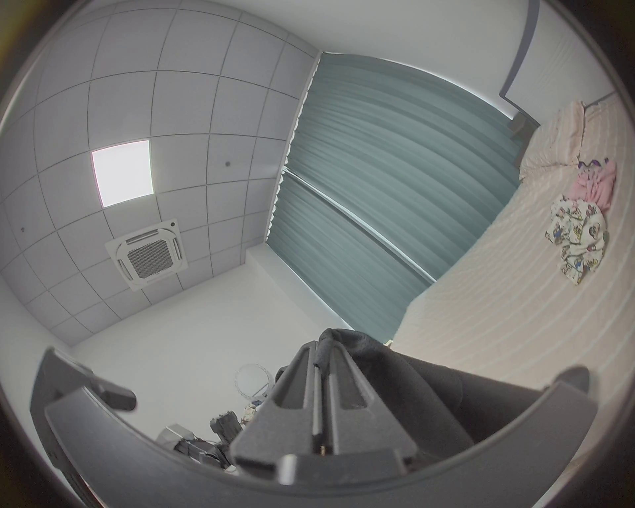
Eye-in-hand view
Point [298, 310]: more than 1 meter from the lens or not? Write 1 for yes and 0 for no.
1

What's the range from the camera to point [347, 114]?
1.62 meters, roughly.

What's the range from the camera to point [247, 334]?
Looks like 2.41 meters.

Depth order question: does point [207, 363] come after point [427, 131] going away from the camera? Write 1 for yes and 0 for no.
1

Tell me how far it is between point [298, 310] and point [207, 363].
I'd say 1.60 meters.

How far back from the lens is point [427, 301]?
Around 1.25 meters.

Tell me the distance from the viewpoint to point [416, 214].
Around 1.60 meters.

